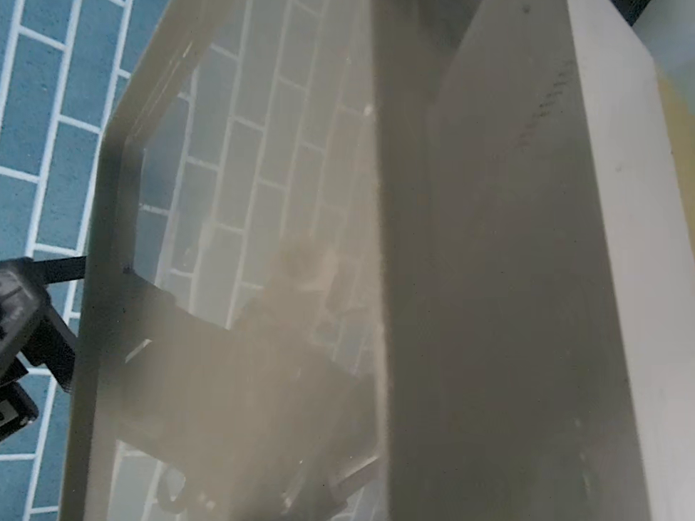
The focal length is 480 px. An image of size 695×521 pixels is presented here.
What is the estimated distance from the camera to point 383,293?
0.213 ft

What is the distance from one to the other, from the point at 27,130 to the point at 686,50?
0.576 metres

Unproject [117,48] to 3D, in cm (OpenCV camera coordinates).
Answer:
(-23.5, -20.4, 57.3)

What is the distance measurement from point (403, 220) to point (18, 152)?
0.582m

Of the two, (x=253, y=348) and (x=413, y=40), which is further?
(x=253, y=348)

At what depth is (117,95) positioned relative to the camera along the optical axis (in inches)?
22.77

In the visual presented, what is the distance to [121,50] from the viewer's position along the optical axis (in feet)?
1.886

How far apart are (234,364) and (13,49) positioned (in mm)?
541

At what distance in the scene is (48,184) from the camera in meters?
0.559

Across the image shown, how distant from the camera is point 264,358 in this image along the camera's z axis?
10.7cm

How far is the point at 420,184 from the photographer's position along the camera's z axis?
0.072 m

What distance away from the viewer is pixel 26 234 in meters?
0.556

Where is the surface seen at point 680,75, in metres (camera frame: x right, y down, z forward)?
(0.175, -0.091, 0.237)

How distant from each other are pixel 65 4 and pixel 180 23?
46.2 centimetres

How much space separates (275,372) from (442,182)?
52mm

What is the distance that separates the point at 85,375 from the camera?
20.7cm

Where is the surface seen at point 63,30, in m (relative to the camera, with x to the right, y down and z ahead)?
(-0.273, -0.209, 0.549)

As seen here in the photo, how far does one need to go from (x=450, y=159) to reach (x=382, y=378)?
0.035m

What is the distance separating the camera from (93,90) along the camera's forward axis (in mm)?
567
